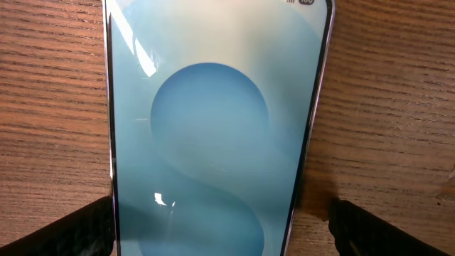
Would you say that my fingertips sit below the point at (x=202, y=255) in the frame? No.
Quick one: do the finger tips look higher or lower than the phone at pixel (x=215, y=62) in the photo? Lower.
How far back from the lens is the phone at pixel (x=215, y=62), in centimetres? 8.0 centimeters.
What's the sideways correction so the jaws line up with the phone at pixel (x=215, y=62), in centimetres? Left 0.3 centimeters.
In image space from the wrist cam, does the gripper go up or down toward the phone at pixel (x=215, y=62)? Up.
